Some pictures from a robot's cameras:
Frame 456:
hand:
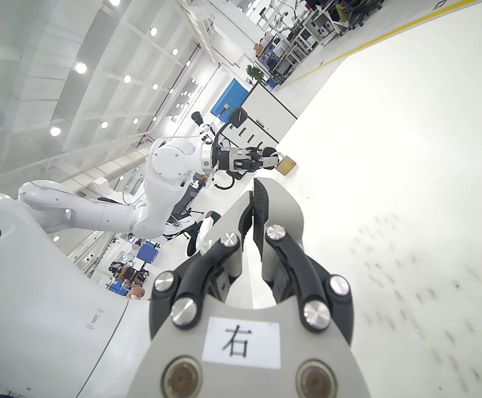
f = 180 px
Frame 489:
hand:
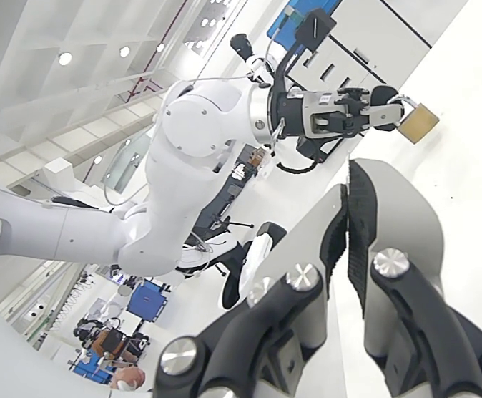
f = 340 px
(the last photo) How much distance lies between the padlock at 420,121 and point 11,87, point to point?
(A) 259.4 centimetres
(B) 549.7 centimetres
B
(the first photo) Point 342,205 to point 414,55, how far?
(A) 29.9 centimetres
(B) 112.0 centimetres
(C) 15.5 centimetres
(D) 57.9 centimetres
A
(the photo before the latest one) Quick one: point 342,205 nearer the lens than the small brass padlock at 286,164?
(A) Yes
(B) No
A
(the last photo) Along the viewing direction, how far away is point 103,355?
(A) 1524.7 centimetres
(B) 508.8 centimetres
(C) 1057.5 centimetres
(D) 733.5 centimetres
B
